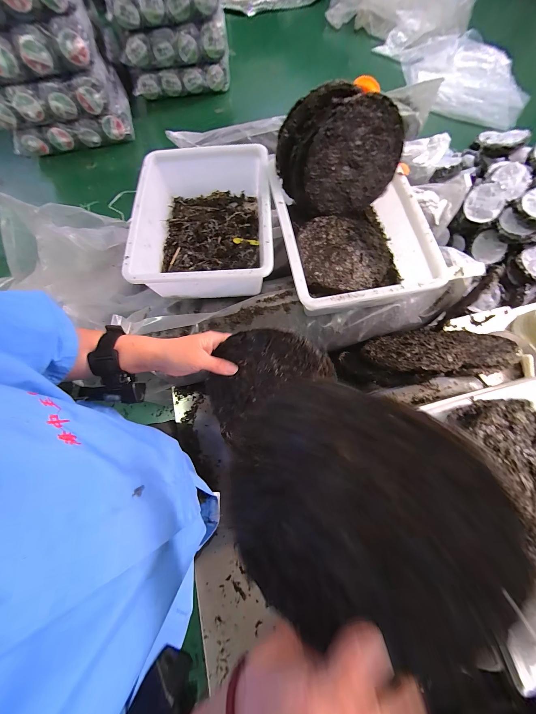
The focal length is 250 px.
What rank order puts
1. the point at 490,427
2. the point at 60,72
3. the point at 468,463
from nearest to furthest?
1. the point at 468,463
2. the point at 490,427
3. the point at 60,72

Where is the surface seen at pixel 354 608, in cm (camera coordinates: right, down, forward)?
(6.0, 17.3, 17.2)

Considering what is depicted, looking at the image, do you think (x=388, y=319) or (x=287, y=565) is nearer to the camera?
(x=287, y=565)

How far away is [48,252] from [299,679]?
1121mm

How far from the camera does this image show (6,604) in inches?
5.71

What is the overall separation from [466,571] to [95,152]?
2426 millimetres

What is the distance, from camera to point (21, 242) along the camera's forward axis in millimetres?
861

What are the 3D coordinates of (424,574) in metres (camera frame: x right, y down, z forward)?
(0.097, 0.135, 0.156)

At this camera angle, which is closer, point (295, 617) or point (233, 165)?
point (295, 617)

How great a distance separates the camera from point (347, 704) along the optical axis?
0.150 m

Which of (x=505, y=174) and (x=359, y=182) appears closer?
(x=359, y=182)

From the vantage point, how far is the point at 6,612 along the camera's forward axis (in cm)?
14.3

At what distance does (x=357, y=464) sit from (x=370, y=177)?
1.935 feet

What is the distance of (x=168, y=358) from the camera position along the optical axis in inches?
13.19

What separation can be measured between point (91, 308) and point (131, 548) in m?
0.559

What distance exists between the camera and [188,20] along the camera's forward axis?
1.450 meters

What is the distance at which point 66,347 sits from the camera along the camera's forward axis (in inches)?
12.06

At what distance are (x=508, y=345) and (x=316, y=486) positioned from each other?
0.633m

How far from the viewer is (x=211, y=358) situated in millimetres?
348

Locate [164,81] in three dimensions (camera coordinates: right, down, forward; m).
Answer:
(-0.668, -1.776, 1.618)

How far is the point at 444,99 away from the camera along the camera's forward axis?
5.923 ft

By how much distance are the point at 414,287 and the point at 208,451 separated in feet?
1.865

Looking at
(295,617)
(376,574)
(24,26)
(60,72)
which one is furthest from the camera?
(60,72)
